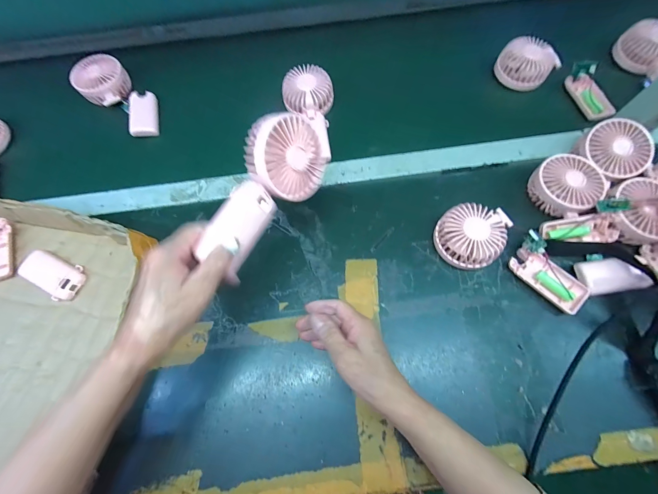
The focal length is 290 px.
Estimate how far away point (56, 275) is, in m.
0.396
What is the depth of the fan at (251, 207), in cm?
30.3
